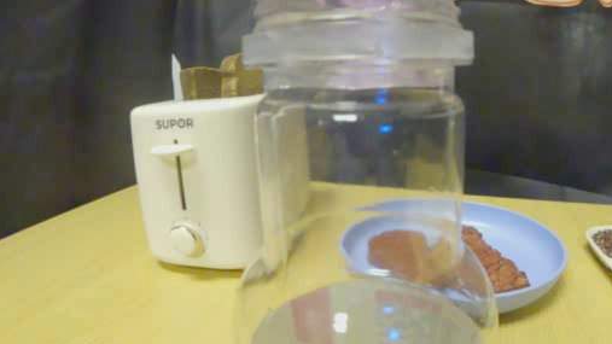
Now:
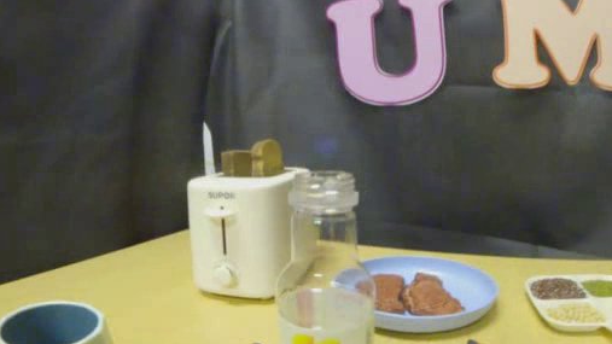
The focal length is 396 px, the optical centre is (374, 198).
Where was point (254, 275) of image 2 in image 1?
[224, 237]
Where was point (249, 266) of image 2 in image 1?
[216, 224]
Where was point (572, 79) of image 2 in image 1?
[608, 0]
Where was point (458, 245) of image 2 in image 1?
[477, 185]
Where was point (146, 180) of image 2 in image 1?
[101, 126]
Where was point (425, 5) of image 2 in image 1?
out of view
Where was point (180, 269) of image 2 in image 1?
[132, 235]
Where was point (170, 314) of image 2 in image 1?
[116, 296]
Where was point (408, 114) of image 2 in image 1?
hidden
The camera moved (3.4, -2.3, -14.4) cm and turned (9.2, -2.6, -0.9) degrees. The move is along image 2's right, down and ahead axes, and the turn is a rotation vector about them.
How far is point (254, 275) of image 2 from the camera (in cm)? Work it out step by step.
In image 1: (224, 237)
Lens distortion: too large to triangulate
Depth by eye ≈ 47.0 cm
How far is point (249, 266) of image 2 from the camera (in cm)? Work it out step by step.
In image 1: (216, 224)
Lens distortion: too large to triangulate
Depth by eye ≈ 47.0 cm
